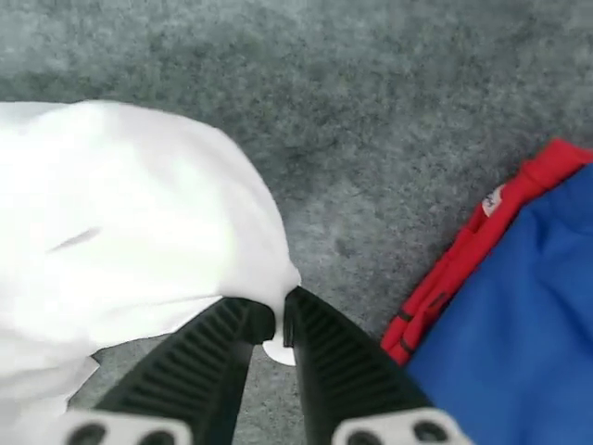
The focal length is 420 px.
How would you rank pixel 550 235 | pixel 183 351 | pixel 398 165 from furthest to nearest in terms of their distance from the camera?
pixel 398 165, pixel 550 235, pixel 183 351

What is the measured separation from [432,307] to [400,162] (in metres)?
0.068

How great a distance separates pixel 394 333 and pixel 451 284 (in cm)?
4.2

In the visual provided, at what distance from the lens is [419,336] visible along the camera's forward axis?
0.652 feet

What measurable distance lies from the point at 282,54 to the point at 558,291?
0.490 ft

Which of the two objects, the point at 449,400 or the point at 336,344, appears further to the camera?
the point at 449,400

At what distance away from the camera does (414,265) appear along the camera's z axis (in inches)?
8.09

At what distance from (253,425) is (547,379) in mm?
154

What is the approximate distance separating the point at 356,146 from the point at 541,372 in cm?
13.1

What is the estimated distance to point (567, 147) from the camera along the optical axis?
157 millimetres

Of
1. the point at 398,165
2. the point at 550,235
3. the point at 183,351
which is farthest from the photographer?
the point at 398,165

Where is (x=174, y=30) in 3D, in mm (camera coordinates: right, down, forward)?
(-53, -78, 170)

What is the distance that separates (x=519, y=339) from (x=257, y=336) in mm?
124

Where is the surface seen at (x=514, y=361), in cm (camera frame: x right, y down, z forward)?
(9.3, 6.1, 18.7)

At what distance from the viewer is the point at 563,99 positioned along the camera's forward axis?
0.588 feet

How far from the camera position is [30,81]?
0.578 ft

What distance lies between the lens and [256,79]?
176 millimetres

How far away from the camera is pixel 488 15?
0.168 meters

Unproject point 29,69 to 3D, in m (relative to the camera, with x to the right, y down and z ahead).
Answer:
(-0.116, -0.064, 0.175)

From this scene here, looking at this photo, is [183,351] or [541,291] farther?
[541,291]

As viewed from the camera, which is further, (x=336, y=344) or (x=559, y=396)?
(x=559, y=396)

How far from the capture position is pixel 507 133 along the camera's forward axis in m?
0.184

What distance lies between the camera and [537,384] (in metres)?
0.190
